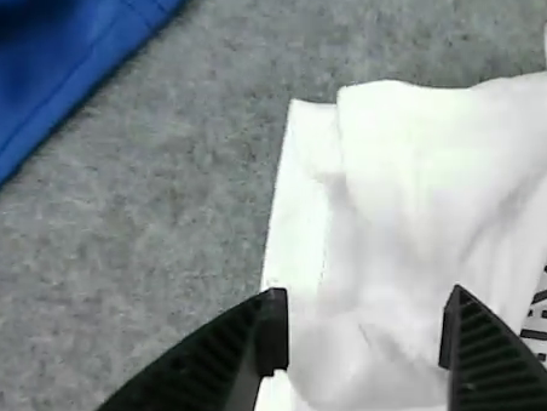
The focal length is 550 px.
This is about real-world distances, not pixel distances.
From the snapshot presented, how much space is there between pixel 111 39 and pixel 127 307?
0.080 metres

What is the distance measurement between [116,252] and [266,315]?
0.071 metres

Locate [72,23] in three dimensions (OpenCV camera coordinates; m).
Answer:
(-0.058, -0.052, 0.163)

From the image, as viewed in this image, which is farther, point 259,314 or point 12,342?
point 12,342

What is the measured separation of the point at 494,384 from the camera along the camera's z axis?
9.3cm

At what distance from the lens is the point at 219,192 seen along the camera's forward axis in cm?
16.6

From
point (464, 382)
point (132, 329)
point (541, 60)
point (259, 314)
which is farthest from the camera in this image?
point (132, 329)

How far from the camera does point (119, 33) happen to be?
161 mm

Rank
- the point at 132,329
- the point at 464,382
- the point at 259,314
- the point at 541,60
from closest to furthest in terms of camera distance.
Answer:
1. the point at 464,382
2. the point at 259,314
3. the point at 541,60
4. the point at 132,329

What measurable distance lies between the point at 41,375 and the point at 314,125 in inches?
4.51

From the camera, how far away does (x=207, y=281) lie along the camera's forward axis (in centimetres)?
16.9

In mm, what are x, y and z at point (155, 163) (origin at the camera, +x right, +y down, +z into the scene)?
(-35, -13, 168)

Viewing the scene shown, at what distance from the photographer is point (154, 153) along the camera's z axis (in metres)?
0.168

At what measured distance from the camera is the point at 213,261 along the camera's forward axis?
168 millimetres

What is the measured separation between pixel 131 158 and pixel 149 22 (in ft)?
0.131

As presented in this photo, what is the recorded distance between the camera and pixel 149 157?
0.553 ft

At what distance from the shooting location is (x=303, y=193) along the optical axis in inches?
6.18

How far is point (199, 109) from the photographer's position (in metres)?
0.166

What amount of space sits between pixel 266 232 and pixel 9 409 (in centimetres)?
9.9

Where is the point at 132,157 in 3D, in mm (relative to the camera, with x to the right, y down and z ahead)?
(-42, -15, 169)

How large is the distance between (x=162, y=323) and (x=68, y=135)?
6.4cm
